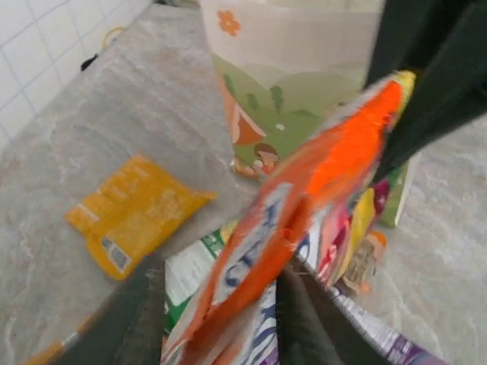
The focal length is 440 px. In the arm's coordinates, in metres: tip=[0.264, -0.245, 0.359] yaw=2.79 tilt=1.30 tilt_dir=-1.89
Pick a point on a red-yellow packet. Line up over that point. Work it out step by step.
Red-yellow packet: pixel (327, 174)
Where the gripper would land: (221, 274)
Gap right in the picture ≈ 0.025 m
Gap up in the picture ≈ 0.018 m
Picture right, in the arm's axes = (cos(yaw), sin(yaw)) = (cos(2.79), sin(2.79)) = (-0.939, 0.344)
Picture up, in the arm's axes = (-sin(yaw), cos(yaw)) = (-0.344, -0.939)
Move = gap right × picture right + gap up × picture up = 0.025 × (-0.939, 0.344) + 0.018 × (-0.344, -0.939) = (-0.030, -0.008) m
Goal = tip + move = (0.264, -0.245) + (-0.030, -0.008) = (0.234, -0.253) m
Distance to move = √((-0.030)² + (-0.008)²) = 0.031 m
Lined up already (within 0.02 m)? 0.031 ≥ 0.02, so no
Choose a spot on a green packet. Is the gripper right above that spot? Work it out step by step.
Green packet: pixel (189, 266)
Where the gripper would land: (221, 274)
Gap right in the picture ≈ -0.069 m
Gap up in the picture ≈ 0.183 m
Picture right, in the arm's axes = (cos(yaw), sin(yaw)) = (cos(2.79), sin(2.79)) = (-0.939, 0.344)
Picture up, in the arm's axes = (-sin(yaw), cos(yaw)) = (-0.344, -0.939)
Move = gap right × picture right + gap up × picture up = -0.069 × (-0.939, 0.344) + 0.183 × (-0.344, -0.939) = (0.002, -0.196) m
Goal = tip + move = (0.264, -0.245) + (0.002, -0.196) = (0.266, -0.441) m
Distance to move = √(0.002² + (-0.196)²) = 0.196 m
Lined up (within 0.02 m)? 0.196 ≥ 0.02, so no
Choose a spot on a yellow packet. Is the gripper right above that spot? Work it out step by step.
Yellow packet: pixel (124, 221)
Where the gripper would land: (221, 274)
Gap right in the picture ≈ -0.148 m
Gap up in the picture ≈ 0.243 m
Picture right, in the arm's axes = (cos(yaw), sin(yaw)) = (cos(2.79), sin(2.79)) = (-0.939, 0.344)
Picture up, in the arm's axes = (-sin(yaw), cos(yaw)) = (-0.344, -0.939)
Move = gap right × picture right + gap up × picture up = -0.148 × (-0.939, 0.344) + 0.243 × (-0.344, -0.939) = (0.055, -0.279) m
Goal = tip + move = (0.264, -0.245) + (0.055, -0.279) = (0.319, -0.524) m
Distance to move = √(0.055² + (-0.279)²) = 0.284 m
Lined up (within 0.02 m)? 0.284 ≥ 0.02, so no
